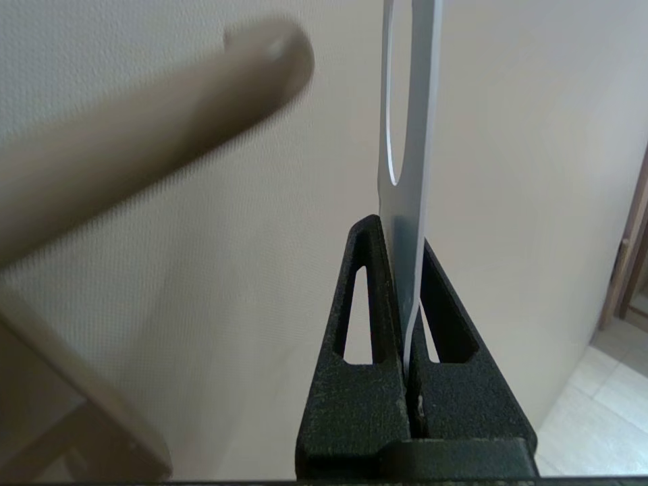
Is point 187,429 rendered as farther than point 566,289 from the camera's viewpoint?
No

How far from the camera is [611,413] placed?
939 mm

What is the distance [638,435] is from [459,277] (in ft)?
2.53

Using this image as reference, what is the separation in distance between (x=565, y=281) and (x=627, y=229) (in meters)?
0.30

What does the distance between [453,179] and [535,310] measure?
1.354 feet

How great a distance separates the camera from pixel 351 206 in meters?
0.33

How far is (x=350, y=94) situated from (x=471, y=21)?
0.14m

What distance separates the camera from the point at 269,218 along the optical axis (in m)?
0.28

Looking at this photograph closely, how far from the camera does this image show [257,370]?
0.33 metres

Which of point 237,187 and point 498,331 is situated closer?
point 237,187

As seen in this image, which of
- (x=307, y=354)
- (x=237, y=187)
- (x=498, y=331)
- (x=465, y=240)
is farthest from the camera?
(x=498, y=331)

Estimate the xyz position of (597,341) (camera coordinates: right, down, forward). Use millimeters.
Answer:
(697, 250, 1061)

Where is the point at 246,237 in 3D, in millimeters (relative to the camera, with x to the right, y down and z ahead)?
(-48, -3, 278)

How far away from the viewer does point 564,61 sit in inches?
18.63

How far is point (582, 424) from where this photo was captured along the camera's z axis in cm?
93.9

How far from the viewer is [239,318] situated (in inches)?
11.74

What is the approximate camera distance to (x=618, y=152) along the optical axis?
0.71m
